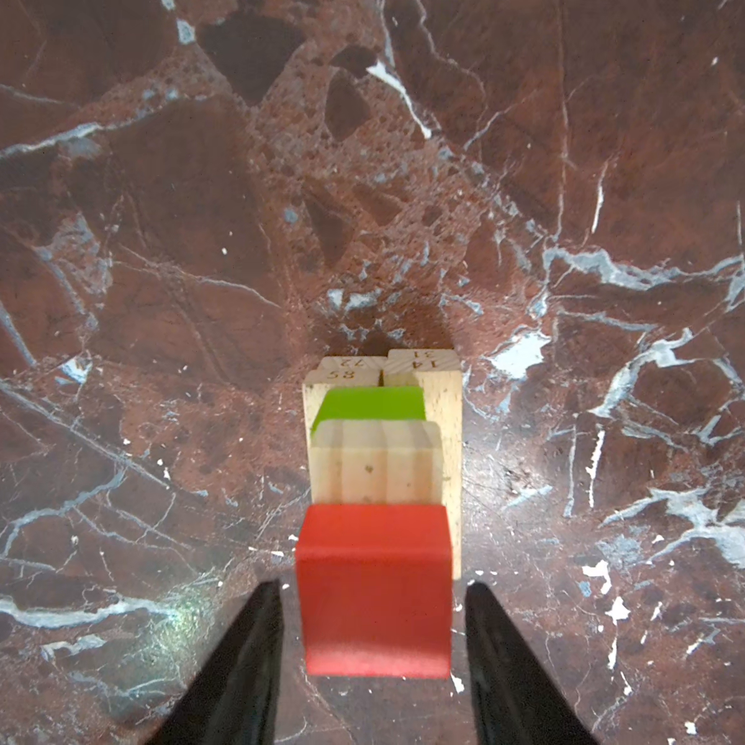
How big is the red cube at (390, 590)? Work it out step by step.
True size: about 3.0 cm
Edges: (298, 590), (452, 591)
Apparent size = sqrt((452 - 298)^2 + (591 - 590)^2) = 154 px
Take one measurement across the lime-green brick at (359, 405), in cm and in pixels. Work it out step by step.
True size: about 2.9 cm
Edges: (319, 410), (423, 398)
Apparent size = sqrt((423 - 319)^2 + (410 - 398)^2) = 105 px
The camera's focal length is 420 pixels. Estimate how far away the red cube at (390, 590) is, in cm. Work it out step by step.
Distance = focal length * true size / apparent size = 420 * 3.0 / 154 = 8.2 cm
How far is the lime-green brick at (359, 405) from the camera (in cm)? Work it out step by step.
Distance = focal length * true size / apparent size = 420 * 2.9 / 105 = 11.6 cm
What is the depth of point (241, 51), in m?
0.132
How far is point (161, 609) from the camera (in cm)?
20.2
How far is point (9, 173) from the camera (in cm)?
14.6
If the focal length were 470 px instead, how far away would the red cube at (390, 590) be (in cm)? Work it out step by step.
Distance = focal length * true size / apparent size = 470 * 3.0 / 154 = 9.2 cm
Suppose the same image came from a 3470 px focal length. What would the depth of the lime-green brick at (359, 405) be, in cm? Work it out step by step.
Distance = focal length * true size / apparent size = 3470 * 2.9 / 105 = 95.8 cm
